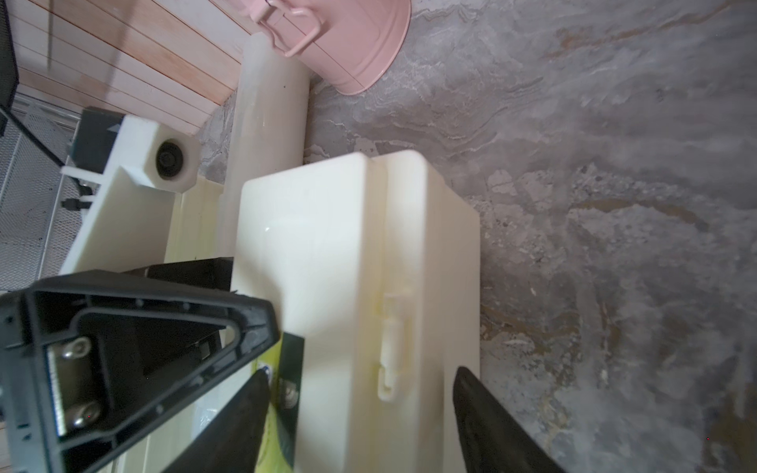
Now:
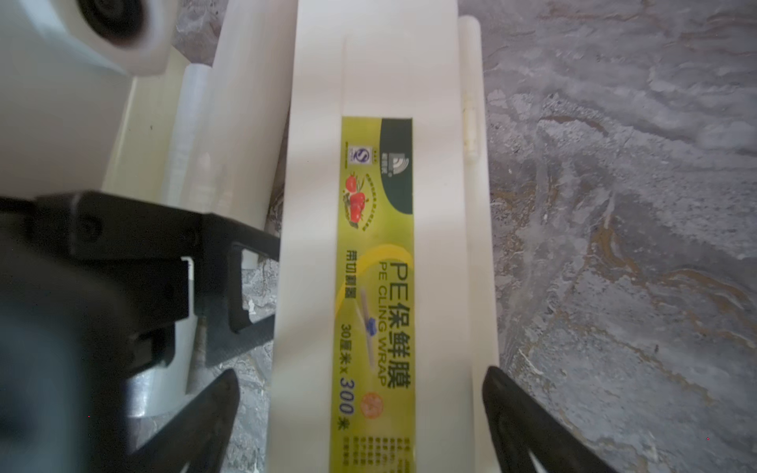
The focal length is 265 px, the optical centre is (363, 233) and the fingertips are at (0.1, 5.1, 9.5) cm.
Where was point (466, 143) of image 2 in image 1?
[372, 357]
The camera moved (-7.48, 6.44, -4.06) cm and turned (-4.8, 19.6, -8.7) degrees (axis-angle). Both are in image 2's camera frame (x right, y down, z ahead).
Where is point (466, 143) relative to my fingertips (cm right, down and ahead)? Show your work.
In image 1: (372, 357)
Lens distortion: small
With the camera's turn undone = (372, 357) rotated by (4.8, -19.6, 8.7) degrees = (262, 330)
Disparity in x = 262 - 466 = -204 px
Pixels from centre = 262 - 363 = -101 px
Depth = (focal length * move right - pixels from centre * move ahead) / disparity = (265 * (-7.48) - (-101) * (-4.06)) / (-204) = (-1982.2 - 410.06) / (-204) = -2392.26 / (-204) = 11.7 cm
Right of the camera ~ 4.6 cm
Down from the camera ~ -3.7 cm
From the fingertips = (right, down, depth) - fingertips = (4.6, -3.7, 11.7) - (0.1, 5.1, 9.5) = (4.5, -8.8, 2.2) cm
Would the fingertips close on that exact spot? no
